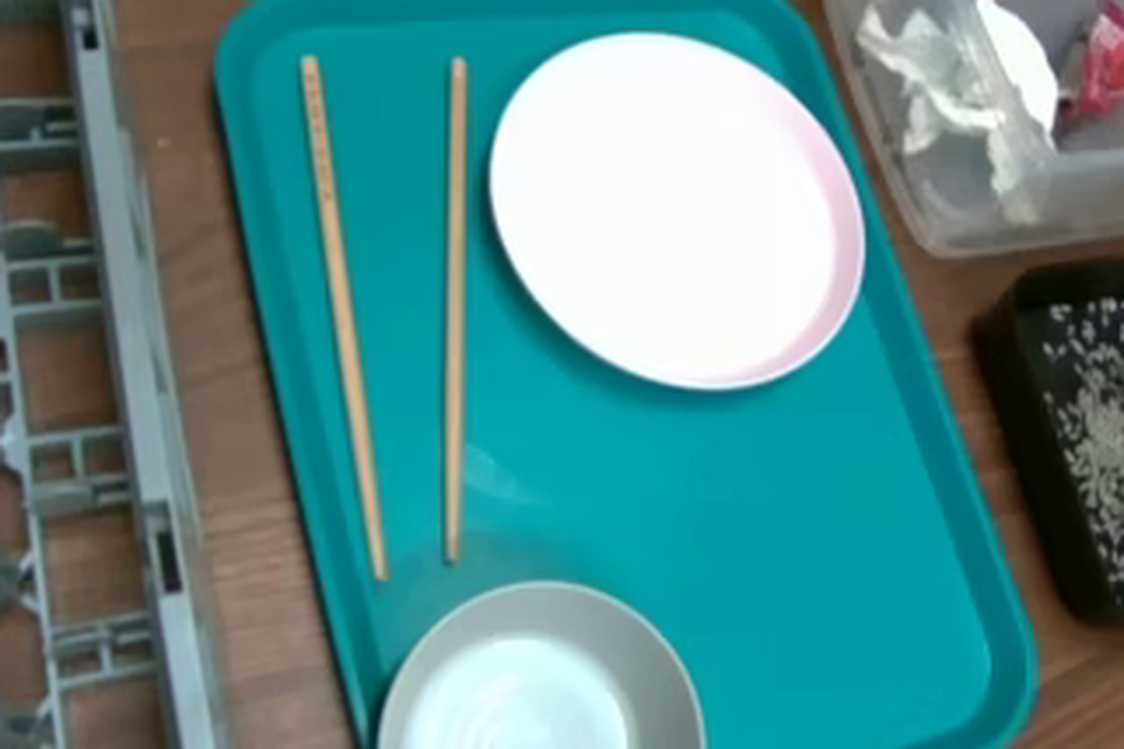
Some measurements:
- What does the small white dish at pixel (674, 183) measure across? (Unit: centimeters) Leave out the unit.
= 18.5
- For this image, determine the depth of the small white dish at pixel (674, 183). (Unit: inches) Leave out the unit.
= 21.8
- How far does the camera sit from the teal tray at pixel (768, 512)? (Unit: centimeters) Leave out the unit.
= 52.0
